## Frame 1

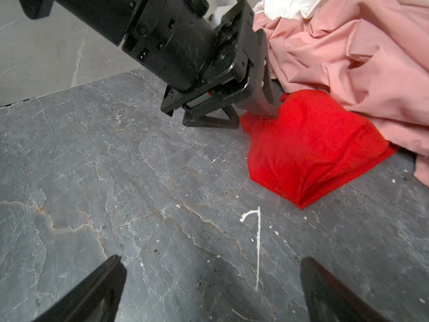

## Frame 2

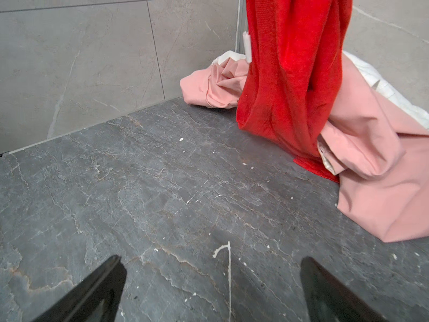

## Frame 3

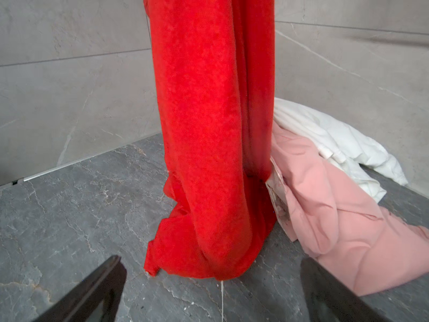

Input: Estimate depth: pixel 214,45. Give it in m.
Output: Roughly 0.102 m.
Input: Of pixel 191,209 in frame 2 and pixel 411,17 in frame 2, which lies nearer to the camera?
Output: Pixel 191,209 in frame 2.
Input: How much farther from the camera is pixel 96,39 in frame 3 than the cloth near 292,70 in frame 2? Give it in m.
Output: 0.218 m.
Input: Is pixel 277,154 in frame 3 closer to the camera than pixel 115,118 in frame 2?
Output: Yes.
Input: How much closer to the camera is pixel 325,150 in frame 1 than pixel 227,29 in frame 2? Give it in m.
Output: 0.361 m.
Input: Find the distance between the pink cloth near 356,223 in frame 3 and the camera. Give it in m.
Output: Roughly 0.219 m.
